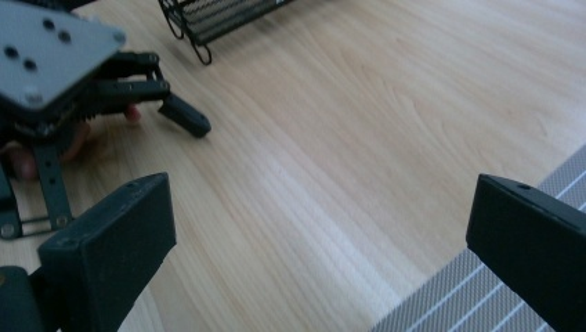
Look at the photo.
Question: ok so pixel (290,213) and pixel (116,161), which one is further away from the camera in this shot
Answer: Pixel (116,161)

Question: which of pixel (400,14) and pixel (498,56) does the camera see from farther away
Answer: Pixel (400,14)

Question: how far is it pixel (188,32) to pixel (116,161)
Answer: 13.8 centimeters

Question: What distance separates pixel (134,123) from the camera?
Answer: 26.9 centimeters

Question: What's the z-distance of pixel (415,91) from the camera?
Answer: 26.3 centimeters

